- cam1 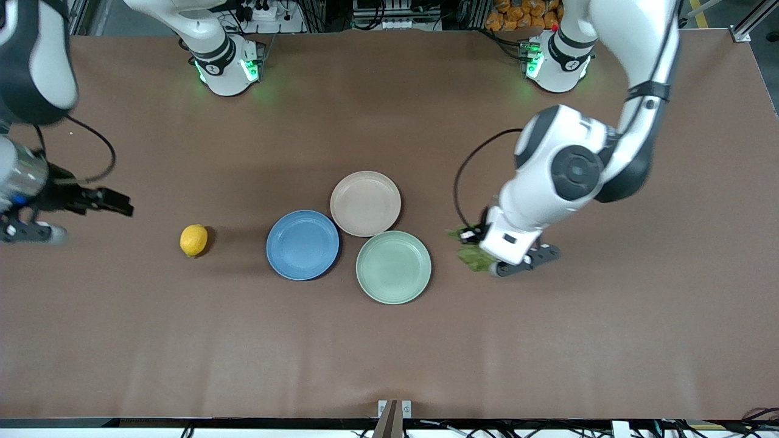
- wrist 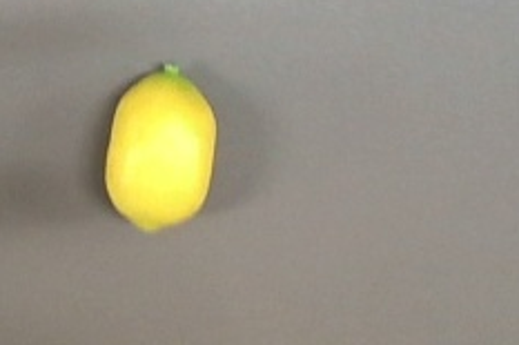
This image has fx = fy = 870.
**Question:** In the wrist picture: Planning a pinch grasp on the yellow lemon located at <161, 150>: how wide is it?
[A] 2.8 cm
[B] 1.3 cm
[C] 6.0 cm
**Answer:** [C] 6.0 cm

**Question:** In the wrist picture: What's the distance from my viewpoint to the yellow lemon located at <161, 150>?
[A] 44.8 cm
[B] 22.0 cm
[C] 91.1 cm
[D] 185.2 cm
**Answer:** [A] 44.8 cm

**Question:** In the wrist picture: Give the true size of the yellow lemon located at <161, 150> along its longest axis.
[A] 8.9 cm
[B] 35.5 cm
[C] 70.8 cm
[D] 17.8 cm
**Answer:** [A] 8.9 cm

